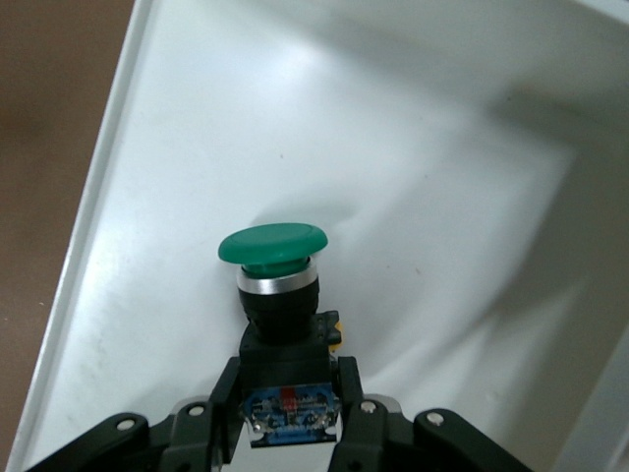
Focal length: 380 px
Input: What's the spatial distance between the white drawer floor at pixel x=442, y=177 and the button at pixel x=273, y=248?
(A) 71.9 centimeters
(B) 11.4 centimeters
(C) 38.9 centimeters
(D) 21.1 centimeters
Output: (B) 11.4 centimeters
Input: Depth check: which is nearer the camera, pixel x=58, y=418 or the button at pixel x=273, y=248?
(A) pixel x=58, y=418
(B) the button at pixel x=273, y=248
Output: (B) the button at pixel x=273, y=248
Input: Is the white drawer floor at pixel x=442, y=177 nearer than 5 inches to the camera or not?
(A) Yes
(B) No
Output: (B) No
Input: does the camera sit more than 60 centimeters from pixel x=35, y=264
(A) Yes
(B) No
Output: (B) No
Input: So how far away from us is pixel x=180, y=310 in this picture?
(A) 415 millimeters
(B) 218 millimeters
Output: (B) 218 millimeters
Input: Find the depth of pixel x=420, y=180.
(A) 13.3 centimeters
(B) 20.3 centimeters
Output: (B) 20.3 centimeters
